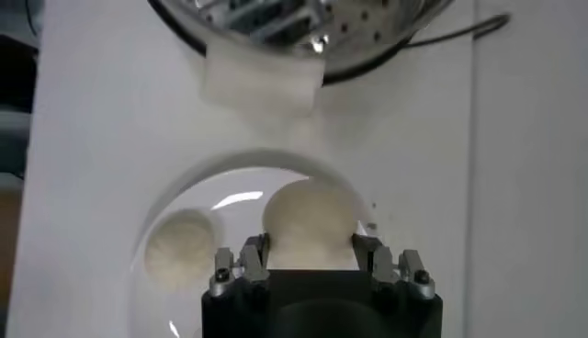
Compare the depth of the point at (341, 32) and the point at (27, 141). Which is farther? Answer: point at (27, 141)
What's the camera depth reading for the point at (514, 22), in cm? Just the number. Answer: 39.0
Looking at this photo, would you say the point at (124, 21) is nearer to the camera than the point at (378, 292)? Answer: no
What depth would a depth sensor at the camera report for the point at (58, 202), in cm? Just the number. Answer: 36.9
